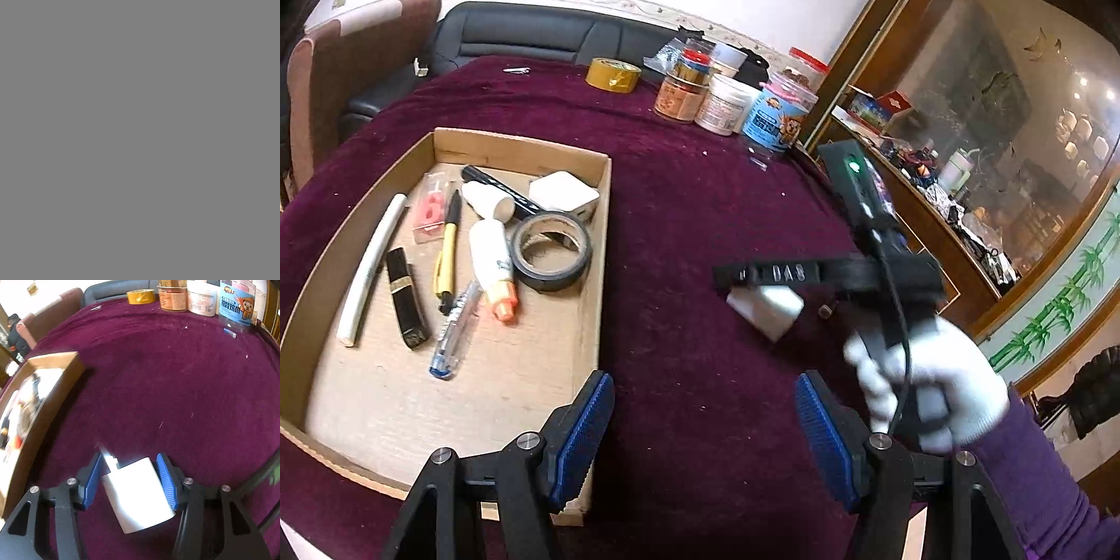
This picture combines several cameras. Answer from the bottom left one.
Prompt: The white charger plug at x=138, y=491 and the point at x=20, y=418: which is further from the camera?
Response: point at x=20, y=418

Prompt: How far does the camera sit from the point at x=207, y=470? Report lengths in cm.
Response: 11.2

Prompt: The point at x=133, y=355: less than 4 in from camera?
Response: No.

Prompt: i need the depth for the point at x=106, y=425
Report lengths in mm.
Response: 148

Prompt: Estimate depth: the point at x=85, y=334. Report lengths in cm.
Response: 27.1

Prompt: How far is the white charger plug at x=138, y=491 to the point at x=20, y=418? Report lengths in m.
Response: 0.204

